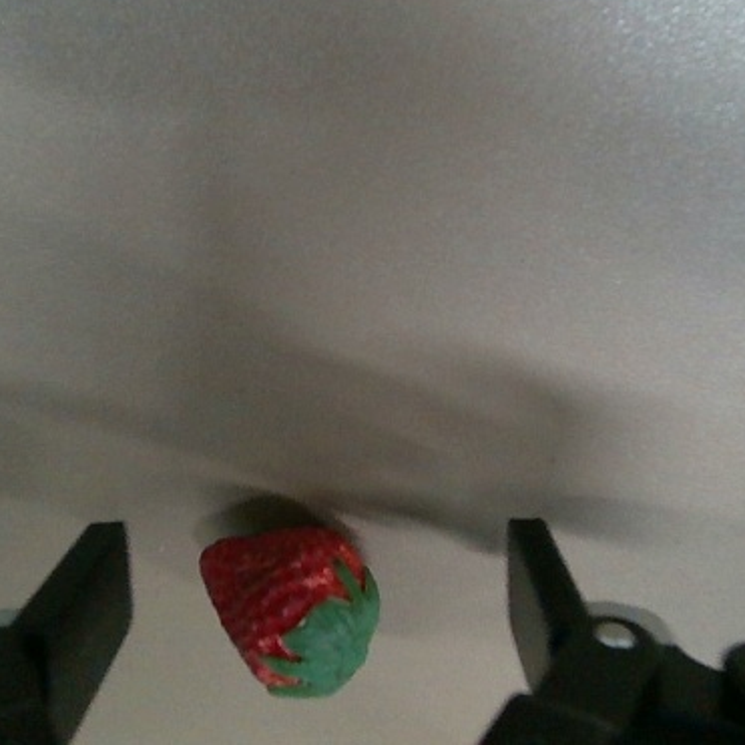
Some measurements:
[request] open gripper how much for the strawberry?
Options: 11 cm | 6 cm | 21 cm | 3 cm
[reply] 3 cm
[request] the depth at the strawberry?
Options: 41 cm | 15 cm | 25 cm
[reply] 15 cm
